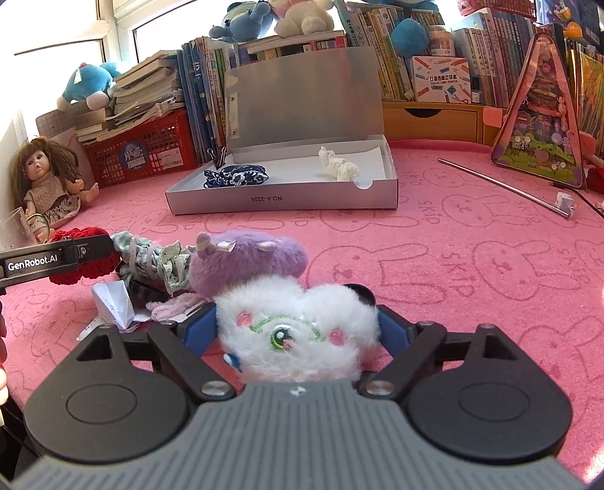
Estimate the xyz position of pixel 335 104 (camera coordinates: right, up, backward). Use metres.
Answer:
(0.069, 0.250, -0.475)

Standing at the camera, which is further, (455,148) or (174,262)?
(455,148)

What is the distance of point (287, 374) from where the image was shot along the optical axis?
0.100 meters

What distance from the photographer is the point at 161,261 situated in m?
0.194

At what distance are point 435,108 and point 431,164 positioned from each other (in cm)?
14.6

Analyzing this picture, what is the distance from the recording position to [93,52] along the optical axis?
584 millimetres

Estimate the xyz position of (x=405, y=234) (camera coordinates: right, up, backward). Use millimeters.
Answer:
(99, 5, -250)

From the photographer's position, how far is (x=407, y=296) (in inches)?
7.26

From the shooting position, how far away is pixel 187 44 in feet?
1.512

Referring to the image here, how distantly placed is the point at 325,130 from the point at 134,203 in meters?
0.382

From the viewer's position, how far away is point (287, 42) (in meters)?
0.464

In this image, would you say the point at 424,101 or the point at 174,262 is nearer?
the point at 174,262

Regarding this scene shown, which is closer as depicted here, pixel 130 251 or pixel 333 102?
pixel 130 251

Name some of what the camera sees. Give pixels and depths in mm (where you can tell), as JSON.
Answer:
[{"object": "embroidered eye", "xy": [298, 332], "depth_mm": 107}, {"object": "thin metal rod", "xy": [503, 185], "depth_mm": 306}, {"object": "blue floral pouch", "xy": [236, 177], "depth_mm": 363}, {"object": "pink triangular toy", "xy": [540, 124]}, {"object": "open silver box", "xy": [283, 204], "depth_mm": 316}, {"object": "purple plush", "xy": [249, 260], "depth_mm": 140}]

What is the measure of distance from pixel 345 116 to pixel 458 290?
0.396 m

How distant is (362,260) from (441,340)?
0.490ft

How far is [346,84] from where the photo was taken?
45.8cm

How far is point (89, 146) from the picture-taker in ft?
1.962
